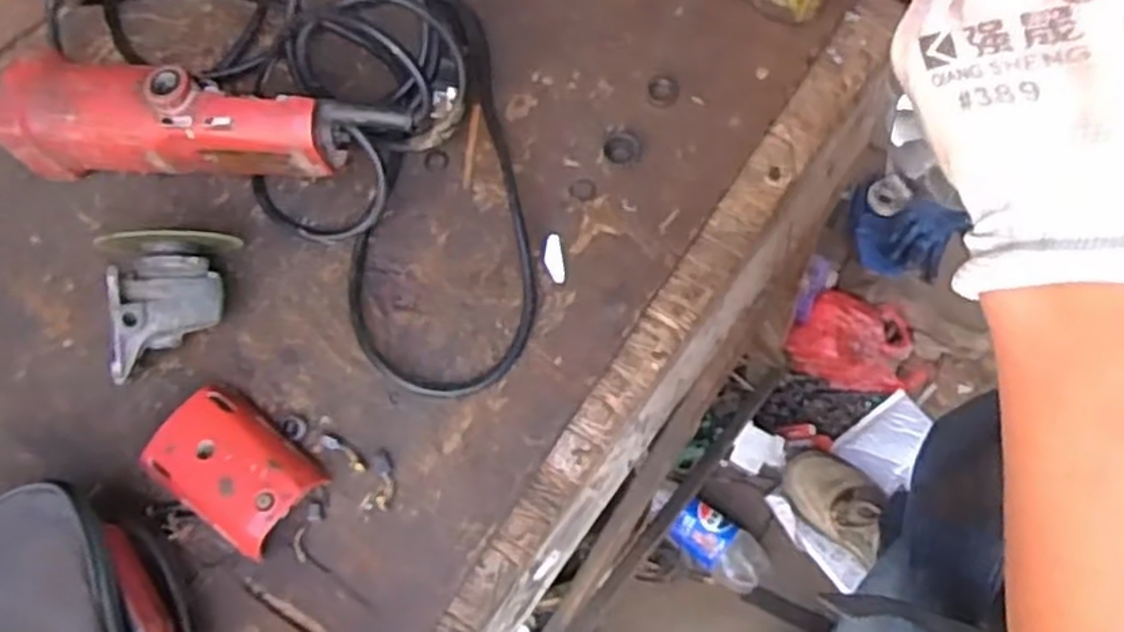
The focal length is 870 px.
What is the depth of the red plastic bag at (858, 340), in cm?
134.4
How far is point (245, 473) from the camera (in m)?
0.456
